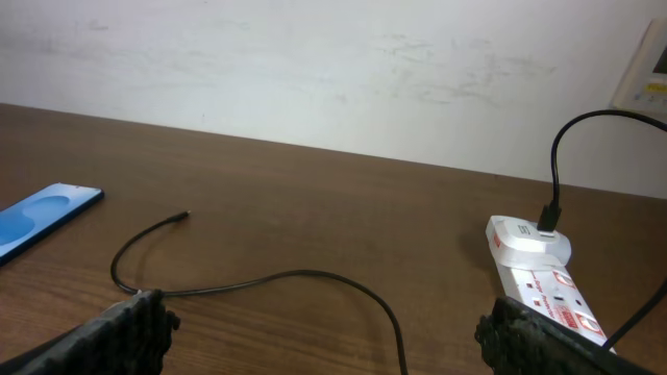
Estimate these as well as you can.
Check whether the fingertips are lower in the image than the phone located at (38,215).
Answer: yes
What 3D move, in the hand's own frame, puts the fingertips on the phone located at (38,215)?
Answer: 340 mm left, 120 mm down, 264 mm forward
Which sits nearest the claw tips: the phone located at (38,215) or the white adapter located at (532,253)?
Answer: white adapter
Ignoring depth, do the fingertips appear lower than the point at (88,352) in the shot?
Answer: no
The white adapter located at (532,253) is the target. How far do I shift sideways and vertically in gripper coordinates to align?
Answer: 197 mm right, 127 mm down
